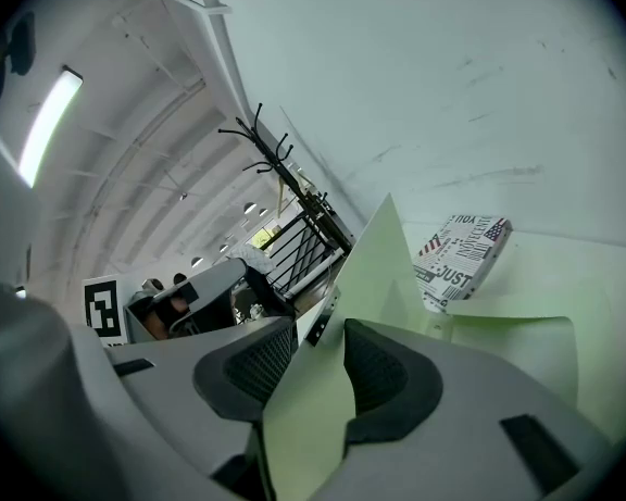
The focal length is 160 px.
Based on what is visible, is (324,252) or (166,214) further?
(166,214)

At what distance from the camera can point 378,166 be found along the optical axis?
1.712 feet

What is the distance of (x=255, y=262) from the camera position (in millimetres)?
1352

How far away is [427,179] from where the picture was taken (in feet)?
1.247

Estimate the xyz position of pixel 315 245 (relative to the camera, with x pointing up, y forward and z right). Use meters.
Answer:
(0.095, 2.884, 0.047)

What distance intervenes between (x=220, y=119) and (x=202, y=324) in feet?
12.974

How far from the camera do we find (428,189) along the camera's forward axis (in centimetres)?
40.1

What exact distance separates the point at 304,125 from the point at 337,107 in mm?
342

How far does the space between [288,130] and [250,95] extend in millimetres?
494

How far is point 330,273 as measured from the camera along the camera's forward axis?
8.304 feet

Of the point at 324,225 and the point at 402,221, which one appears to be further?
the point at 324,225

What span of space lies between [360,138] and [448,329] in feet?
1.942

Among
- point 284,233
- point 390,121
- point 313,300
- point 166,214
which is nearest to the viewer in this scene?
point 390,121

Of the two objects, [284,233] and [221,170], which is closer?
[284,233]

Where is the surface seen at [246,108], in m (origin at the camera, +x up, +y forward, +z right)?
(1.287, 1.145, -0.621)

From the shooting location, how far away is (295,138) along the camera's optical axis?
93.5 cm

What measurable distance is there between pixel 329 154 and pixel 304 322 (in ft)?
2.546

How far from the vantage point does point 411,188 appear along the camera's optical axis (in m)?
0.463

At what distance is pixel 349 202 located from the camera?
1.027m

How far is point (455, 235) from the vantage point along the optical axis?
32.5 cm

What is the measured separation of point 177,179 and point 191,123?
159.1cm

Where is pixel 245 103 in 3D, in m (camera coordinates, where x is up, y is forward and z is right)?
(1.280, 1.084, -0.609)

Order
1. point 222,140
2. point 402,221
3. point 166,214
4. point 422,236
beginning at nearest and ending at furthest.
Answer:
point 422,236
point 402,221
point 222,140
point 166,214
